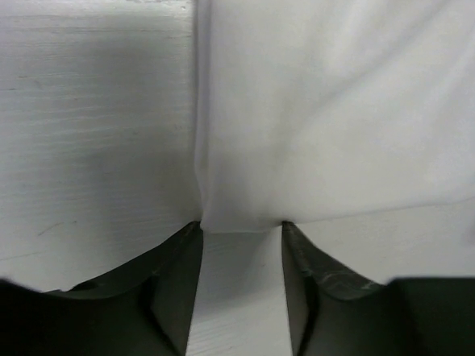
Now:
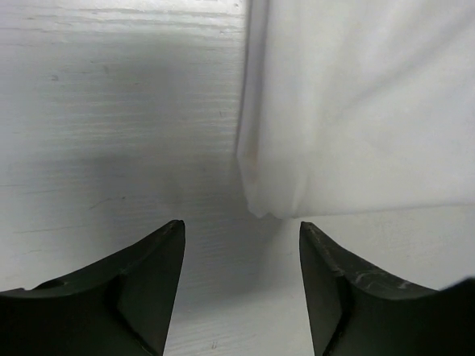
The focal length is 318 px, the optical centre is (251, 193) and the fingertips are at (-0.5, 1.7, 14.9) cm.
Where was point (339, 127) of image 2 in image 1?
[304, 132]
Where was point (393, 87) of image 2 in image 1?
[360, 88]
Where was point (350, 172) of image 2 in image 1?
[318, 177]
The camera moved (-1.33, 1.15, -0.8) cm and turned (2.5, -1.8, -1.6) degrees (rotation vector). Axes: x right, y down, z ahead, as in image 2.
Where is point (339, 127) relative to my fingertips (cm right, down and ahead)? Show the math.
Match in image 1: (304, 132)
Lens distortion: small
Corrected for the turn = (304, 132) rotated by (-2.5, 1.8, 1.6) degrees = (315, 148)
Parallax in x = 315 - 339 = -24 px
Pixels from centre = 315 - 251 = 64 px
Depth = (focal length * move right - pixels from centre * move ahead) / parallax = (318 * (-1.33) - 64 * (-0.8)) / (-24) = (-422.94 - (-51.2)) / (-24) = -371.74 / (-24) = 15.5 cm
Right of the camera = (x - centre x) * depth / focal length = (339 - 251) * 15.5 / 318 = 4.3 cm
Down from the camera = (y - centre y) * depth / focal length = (127 - 193) * 15.5 / 318 = -3.2 cm
From the fingertips = (right, down, depth) - fingertips = (4.3, -3.2, 15.5) - (-0.5, 1.7, 14.9) = (4.8, -4.9, 0.6) cm
Is that point where the fingertips would close? no
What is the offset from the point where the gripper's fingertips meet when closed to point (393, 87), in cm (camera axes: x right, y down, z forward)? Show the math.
Match in image 1: (360, 88)
Lens distortion: small
Corrected for the turn = (360, 88) rotated by (-2.5, 1.8, 1.6) degrees = (372, 105)
Parallax in x = 372 - 393 = -21 px
Pixels from centre = 372 - 251 = 121 px
Depth = (focal length * move right - pixels from centre * move ahead) / parallax = (318 * (-1.33) - 121 * (-0.8)) / (-21) = (-422.94 - (-96.8)) / (-21) = -326.14 / (-21) = 15.5 cm
Right of the camera = (x - centre x) * depth / focal length = (393 - 251) * 15.5 / 318 = 6.9 cm
Down from the camera = (y - centre y) * depth / focal length = (87 - 193) * 15.5 / 318 = -5.2 cm
From the fingertips = (right, down, depth) - fingertips = (6.9, -5.2, 15.5) - (-0.5, 1.7, 14.9) = (7.4, -6.9, 0.6) cm
Is that point where the fingertips would close? no
